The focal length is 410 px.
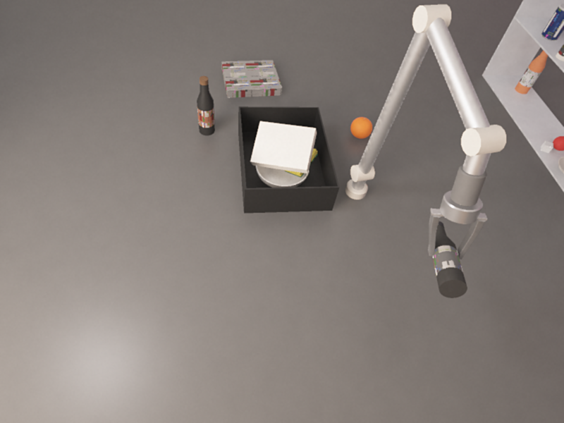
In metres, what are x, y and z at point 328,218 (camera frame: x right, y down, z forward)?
(0.157, 0.025, 1.374)

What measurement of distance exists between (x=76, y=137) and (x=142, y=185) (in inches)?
13.81

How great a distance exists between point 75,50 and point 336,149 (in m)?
1.243

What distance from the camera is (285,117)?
1.558 m

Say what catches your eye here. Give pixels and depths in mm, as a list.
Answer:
- box (283, 146): 1372 mm
- bottle (448, 266): 950 mm

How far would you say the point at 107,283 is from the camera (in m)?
1.156

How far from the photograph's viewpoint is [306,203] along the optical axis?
1349 mm

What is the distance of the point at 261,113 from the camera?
1.530 metres

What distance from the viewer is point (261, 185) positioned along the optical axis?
1433 millimetres

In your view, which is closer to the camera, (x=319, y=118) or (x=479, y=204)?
(x=479, y=204)

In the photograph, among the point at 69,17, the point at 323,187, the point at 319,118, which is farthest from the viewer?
the point at 69,17

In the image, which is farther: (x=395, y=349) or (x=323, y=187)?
(x=323, y=187)

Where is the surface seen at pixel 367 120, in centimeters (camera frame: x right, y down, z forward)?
(33.2, -35.1, 159.2)

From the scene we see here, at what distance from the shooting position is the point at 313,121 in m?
1.590

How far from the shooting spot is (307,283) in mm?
1218

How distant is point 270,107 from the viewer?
59.64 inches

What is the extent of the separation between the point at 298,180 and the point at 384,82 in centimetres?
78.8

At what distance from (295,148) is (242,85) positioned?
51.5 centimetres
